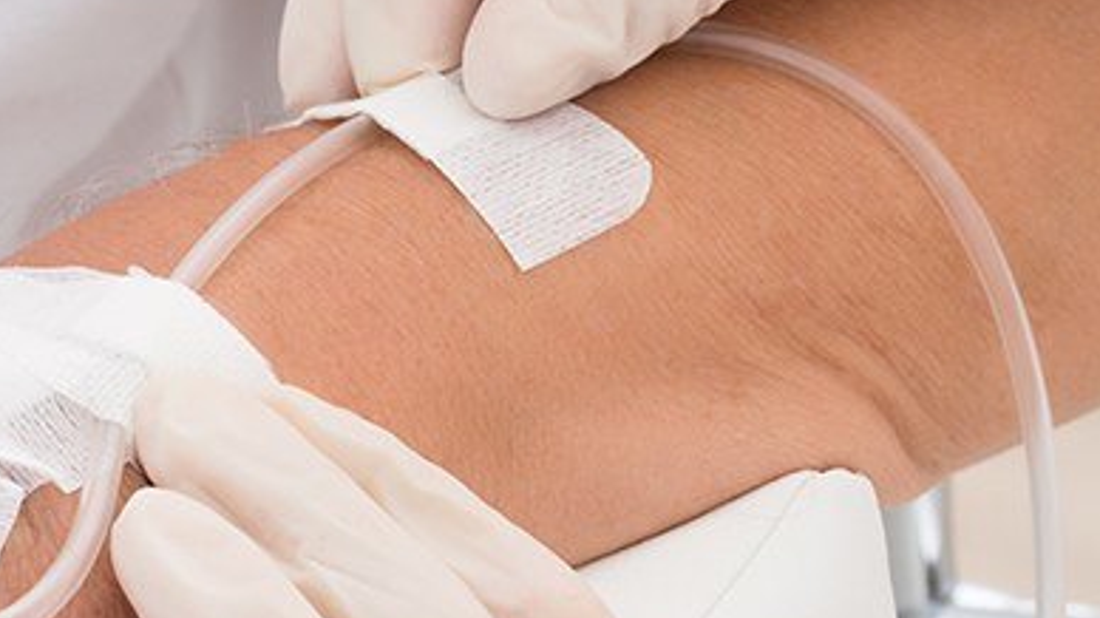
### Any idea how far the medical adhesive tape @ [514, 163] is from the spot at pixel [945, 194] (m)?
0.058 m

### Need depth of the medical adhesive tape @ [514, 163] from the camera. I need it in m.
0.451 m

### Figure out whether the spot at pixel [514, 282] or the spot at pixel [449, 531] is nearer the camera.
the spot at pixel [449, 531]

### Need to know the nearer one: the spot at pixel [945, 194] or the spot at pixel [128, 389].
the spot at pixel [128, 389]

### how far between the spot at pixel [449, 531] and the spot at pixel [128, 389]
I need it in m.
0.039 m

